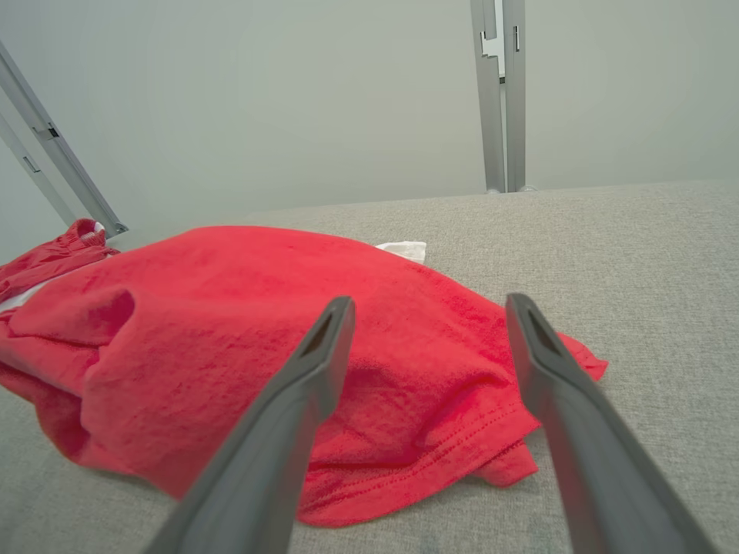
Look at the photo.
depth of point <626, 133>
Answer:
Its depth is about 57.3 centimetres.
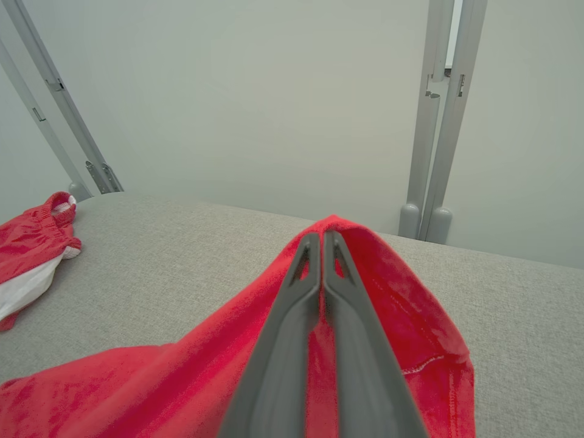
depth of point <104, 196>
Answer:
Its depth is about 57.5 centimetres.
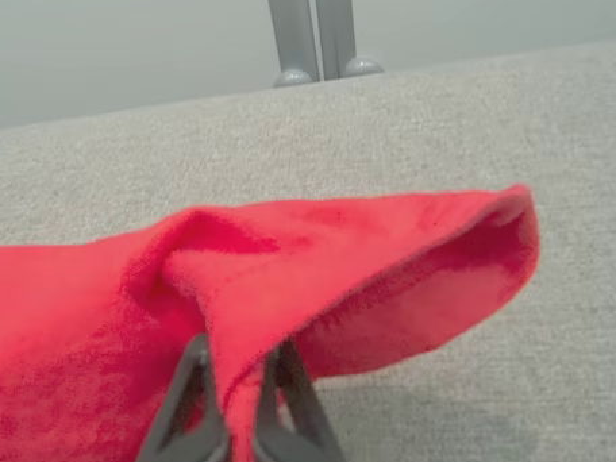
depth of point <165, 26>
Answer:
Its depth is about 64.0 centimetres.
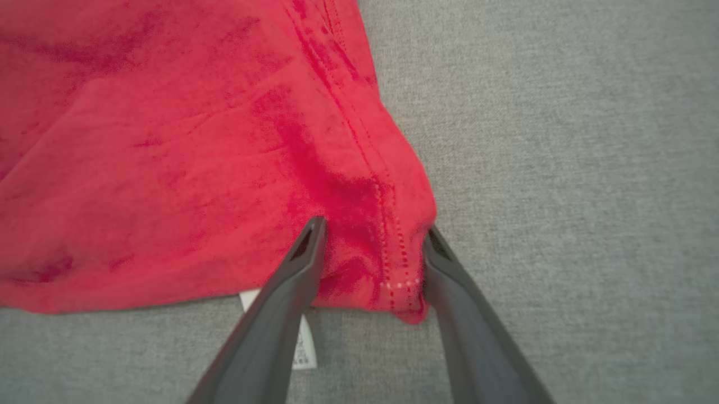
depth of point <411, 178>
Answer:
Its depth is about 10.0 centimetres.
